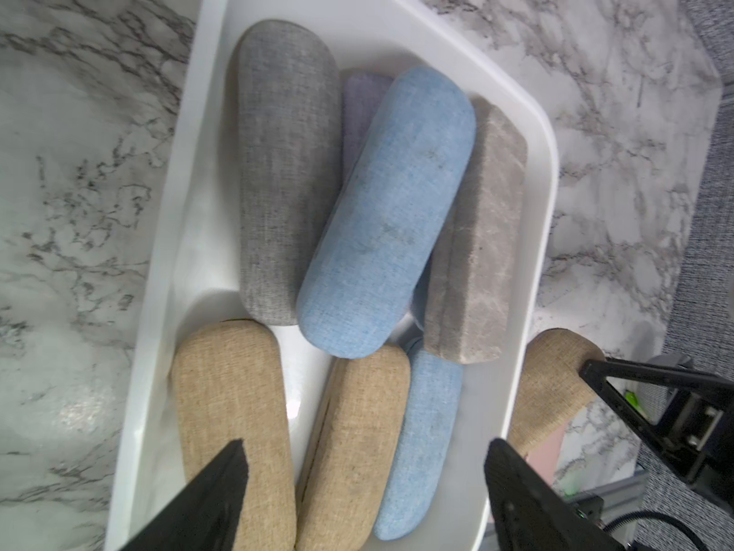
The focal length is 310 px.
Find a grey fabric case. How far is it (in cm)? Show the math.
Position in the image: (475, 249)
Endpoints: (460, 362), (492, 106)
Size in pixels = sqrt((492 - 460)^2 + (362 - 106)^2) = 258 px
Actual size: about 15.3 cm
Depth = focal length * actual size / size in pixels = 310 * 15.3 / 258 = 18.4 cm
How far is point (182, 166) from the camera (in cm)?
11.9
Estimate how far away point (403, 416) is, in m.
0.230
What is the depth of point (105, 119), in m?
0.160
